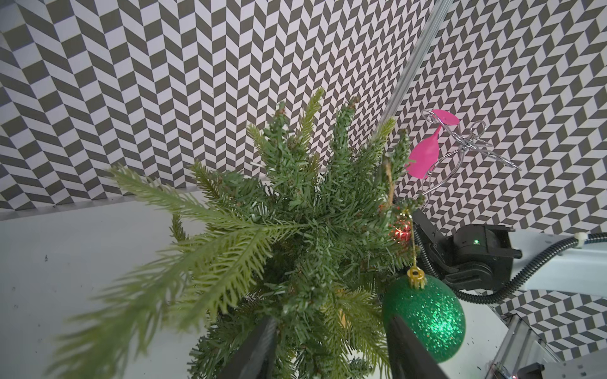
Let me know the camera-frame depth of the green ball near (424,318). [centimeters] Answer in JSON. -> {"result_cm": 14.5}
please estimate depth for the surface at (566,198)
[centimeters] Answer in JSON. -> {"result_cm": 50.5}
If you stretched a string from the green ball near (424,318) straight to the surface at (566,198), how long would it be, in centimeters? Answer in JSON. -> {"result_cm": 64.0}
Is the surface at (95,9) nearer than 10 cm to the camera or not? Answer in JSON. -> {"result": false}
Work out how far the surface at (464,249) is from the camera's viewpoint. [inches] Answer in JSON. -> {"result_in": 10.6}
